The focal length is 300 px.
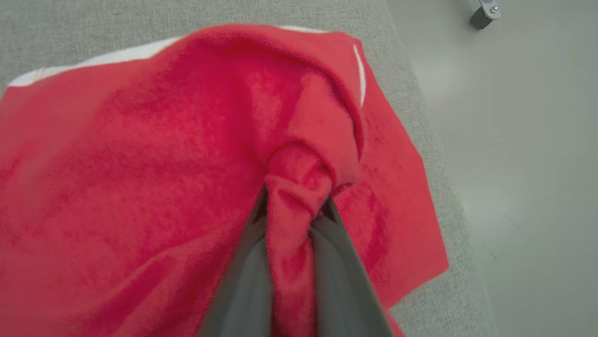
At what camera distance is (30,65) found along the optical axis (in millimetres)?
163

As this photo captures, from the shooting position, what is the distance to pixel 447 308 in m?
0.20

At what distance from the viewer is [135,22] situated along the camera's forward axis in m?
0.19

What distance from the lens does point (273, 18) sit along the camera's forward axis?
0.22 meters

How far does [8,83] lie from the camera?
0.515ft

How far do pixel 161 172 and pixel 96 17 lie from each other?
4.71 inches

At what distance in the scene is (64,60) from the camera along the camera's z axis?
16.9cm

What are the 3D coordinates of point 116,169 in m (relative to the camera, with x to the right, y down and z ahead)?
(-0.094, 0.001, 0.149)

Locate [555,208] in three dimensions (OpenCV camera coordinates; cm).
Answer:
(47.3, 7.3, 57.3)

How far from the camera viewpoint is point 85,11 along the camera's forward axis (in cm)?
18.1

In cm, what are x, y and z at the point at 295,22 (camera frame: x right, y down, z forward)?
(-0.3, -11.2, 22.6)

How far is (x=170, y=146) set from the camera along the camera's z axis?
0.16 meters

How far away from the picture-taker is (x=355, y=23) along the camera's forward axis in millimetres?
241
